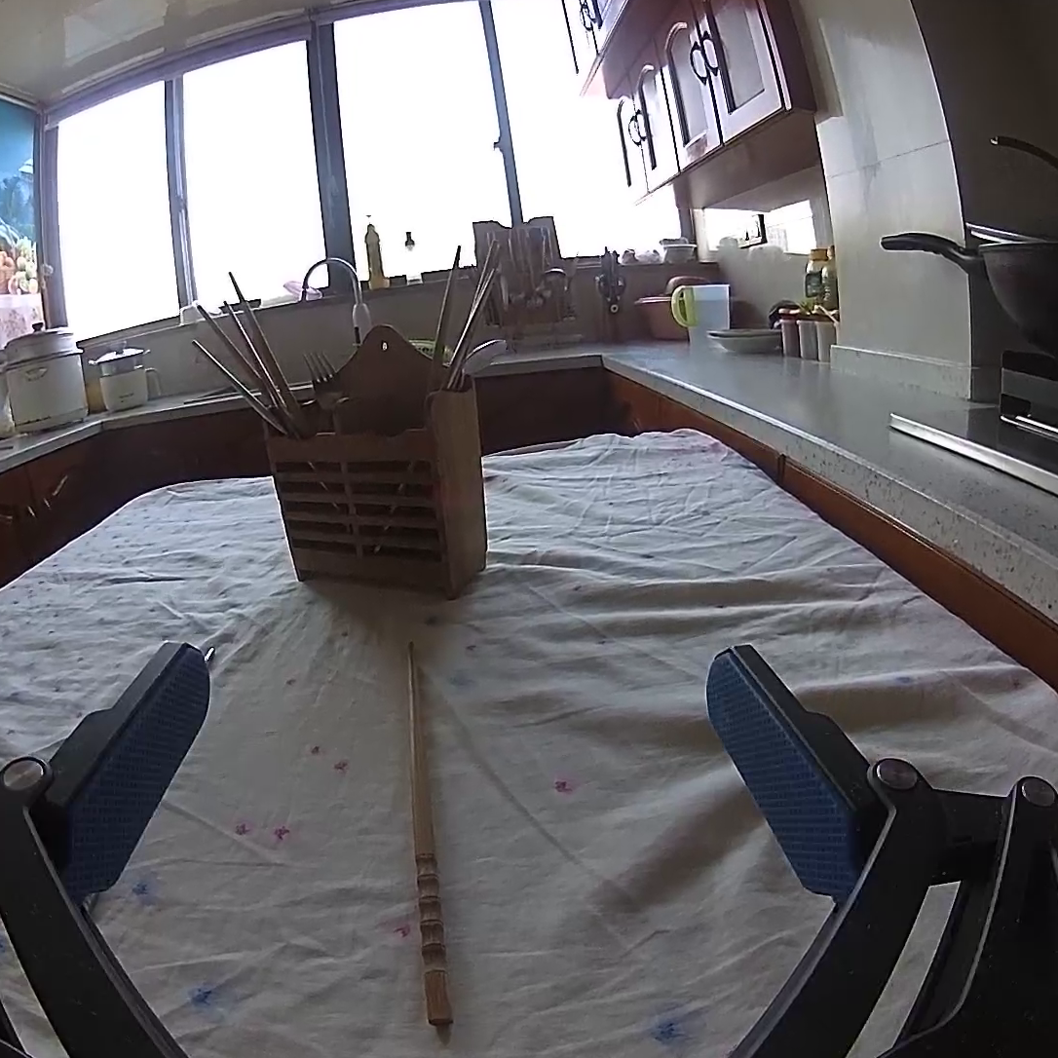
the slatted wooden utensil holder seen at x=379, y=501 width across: 15 cm
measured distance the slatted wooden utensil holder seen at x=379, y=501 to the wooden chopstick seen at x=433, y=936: 27 cm
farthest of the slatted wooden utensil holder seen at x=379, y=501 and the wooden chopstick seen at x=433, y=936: The slatted wooden utensil holder
